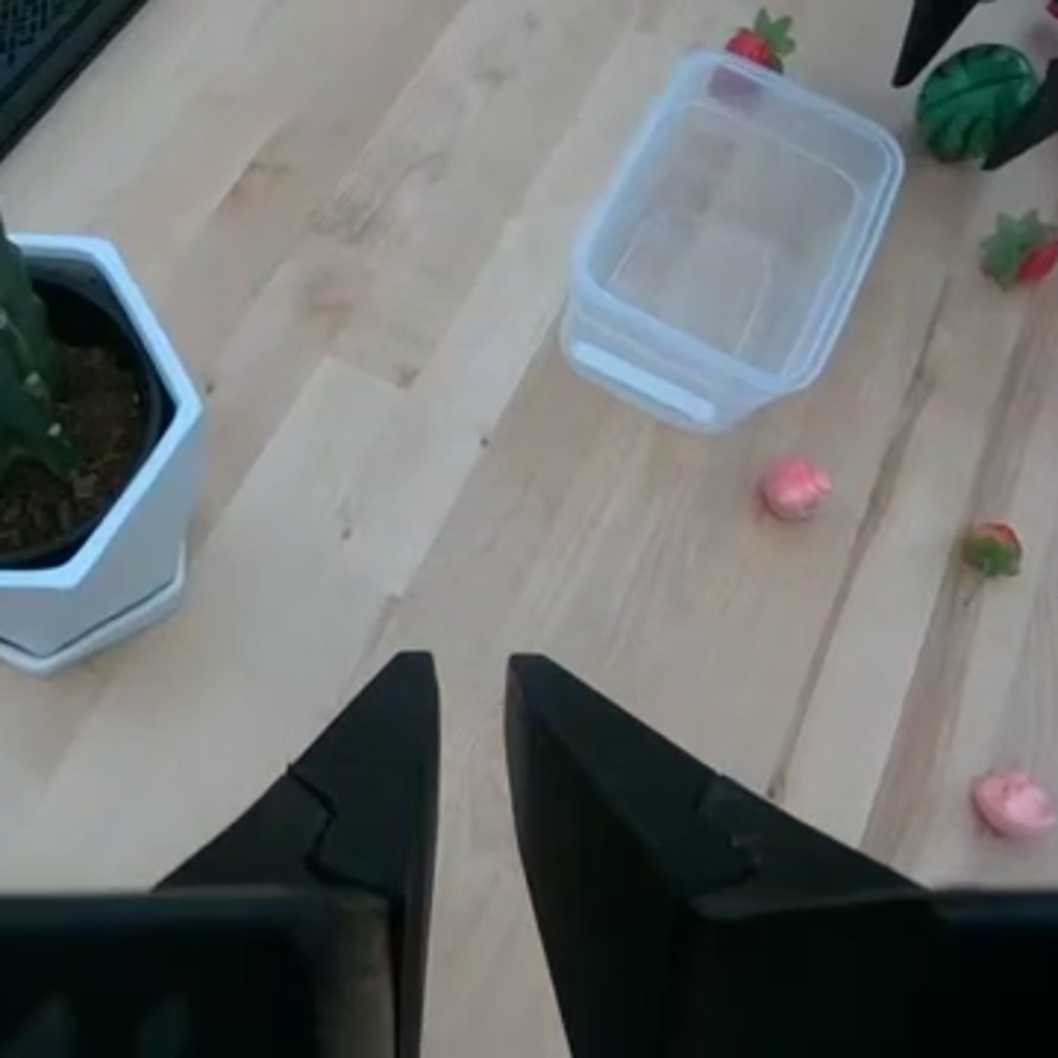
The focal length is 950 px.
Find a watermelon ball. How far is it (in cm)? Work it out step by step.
Location: (983, 83)
Edge pixels: (936, 69), (1005, 128)
Span in pixels = √((1005 − 936)² + (128 − 69)²) = 91 px
Real span ≈ 5.1 cm
Depth = focal length × real span / span in pixels = 950 × 5.1 / 91 = 53.2 cm
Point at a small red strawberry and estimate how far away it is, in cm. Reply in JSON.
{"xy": [1021, 251], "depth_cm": 52.9}
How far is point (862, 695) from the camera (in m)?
0.449
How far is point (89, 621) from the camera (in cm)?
37.9
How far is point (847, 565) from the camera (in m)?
0.471
